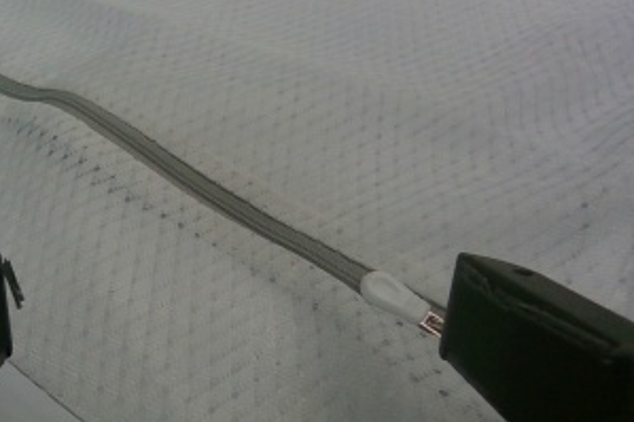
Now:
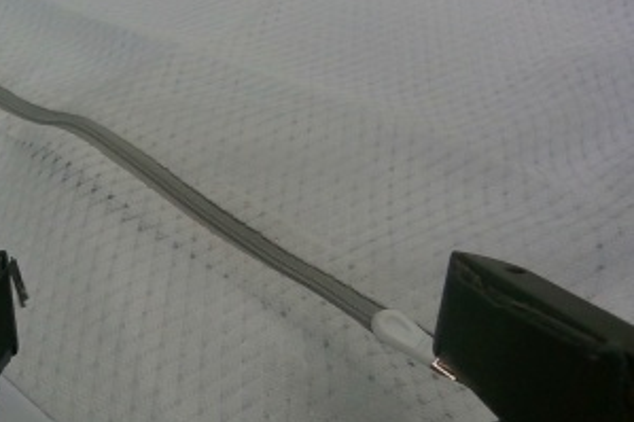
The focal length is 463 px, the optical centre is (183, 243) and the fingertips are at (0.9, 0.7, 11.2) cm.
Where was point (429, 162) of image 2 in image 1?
[416, 128]
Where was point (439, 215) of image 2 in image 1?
[427, 179]
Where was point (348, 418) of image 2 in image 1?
[338, 378]
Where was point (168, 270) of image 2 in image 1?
[156, 239]
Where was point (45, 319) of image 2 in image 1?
[33, 290]
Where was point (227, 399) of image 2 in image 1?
[217, 363]
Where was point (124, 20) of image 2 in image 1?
out of view
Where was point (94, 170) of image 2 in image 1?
[81, 143]
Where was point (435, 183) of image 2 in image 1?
[422, 149]
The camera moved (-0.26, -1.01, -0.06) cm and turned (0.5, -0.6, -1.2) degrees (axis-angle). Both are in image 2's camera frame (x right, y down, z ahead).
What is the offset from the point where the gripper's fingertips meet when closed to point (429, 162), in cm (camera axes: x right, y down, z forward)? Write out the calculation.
Match in image 1: (416, 128)
Lens distortion: small
With the camera's turn undone = (416, 128) rotated by (-0.5, 0.6, 1.2) degrees = (424, 137)
Disparity in y = 137 − 162 = -25 px
Pixels from centre = 137 − 243 = -106 px
Depth = (focal length × move down − pixels from centre × move ahead) / disparity = (463 × (-1.01) − (-106) × (-0.06)) / (-25) = (-467.63 − 6.36) / (-25) = -473.99 / (-25) = 19.0 cm
Right of the camera = (x − centre x) × depth / focal length = (429 − 183) × 19.0 / 463 = 10.1 cm
Down from the camera = (y − centre y) × depth / focal length = (162 − 243) × 19.0 / 463 = -3.3 cm
Offset = (right, down, depth) − fingertips = (10.1, -3.3, 19.0) − (0.9, 0.7, 11.2) = (9.2, -4.0, 7.8) cm
Would the fingertips close on that exact spot? no
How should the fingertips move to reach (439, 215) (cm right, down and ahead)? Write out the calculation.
Match in image 1: (427, 179)
Lens distortion: small
With the camera's turn undone = (427, 179) rotated by (-0.5, 0.6, 1.2) degrees = (434, 188)
Disparity in y = 188 − 215 = -27 px
Pixels from centre = 188 − 243 = -55 px
Depth = (focal length × move down − pixels from centre × move ahead) / disparity = (463 × (-1.01) − (-55) × (-0.06)) / (-27) = (-467.63 − 3.3) / (-27) = -470.93 / (-27) = 17.4 cm
Right of the camera = (x − centre x) × depth / focal length = (439 − 183) × 17.4 / 463 = 9.6 cm
Down from the camera = (y − centre y) × depth / focal length = (215 − 243) × 17.4 / 463 = -1.1 cm
Offset = (right, down, depth) − fingertips = (9.6, -1.1, 17.4) − (0.9, 0.7, 11.2) = (8.7, -1.8, 6.2) cm
Would the fingertips close on that exact spot? no
